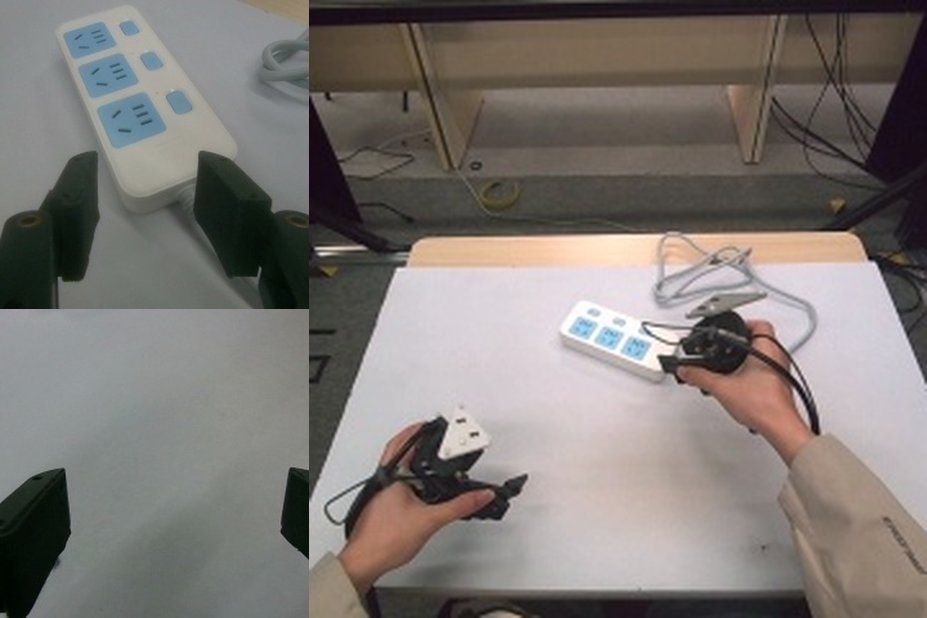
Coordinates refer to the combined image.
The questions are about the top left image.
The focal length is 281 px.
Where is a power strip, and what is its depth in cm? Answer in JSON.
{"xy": [140, 102], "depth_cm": 17.8}
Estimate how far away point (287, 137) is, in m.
0.192
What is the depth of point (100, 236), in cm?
16.7
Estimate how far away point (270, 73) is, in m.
0.199
